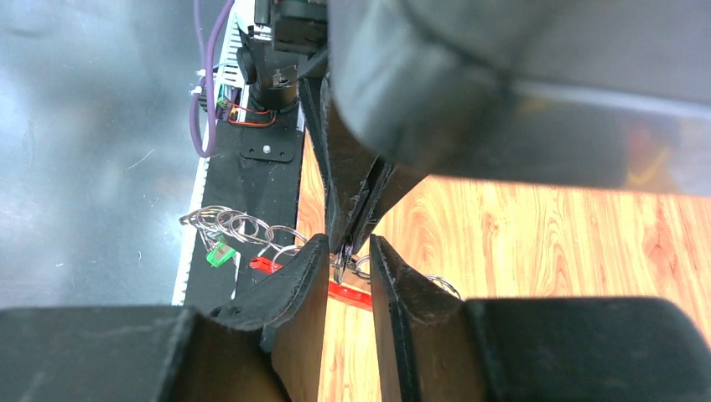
**Question:** Figure out the depth difference between point (x=239, y=182) and the closer point (x=453, y=308)
Give it in mm.
**Answer:** roughly 394 millimeters

**Question:** Out of point (x=133, y=259) and point (x=658, y=227), which one is the farther away?
**Answer:** point (x=658, y=227)

**Question:** What's the depth to point (x=695, y=213) in mm?
**Answer:** roughly 580 millimeters

**Question:** Range to point (x=215, y=296) in mm?
**Answer:** roughly 416 millimeters

**Question:** In this picture, how far from the camera is point (x=75, y=290) in mm?
**Answer:** roughly 396 millimeters

**Question:** Next, the distance between point (x=658, y=227) and point (x=215, y=296). Give it in mm.
**Answer:** roughly 660 millimeters

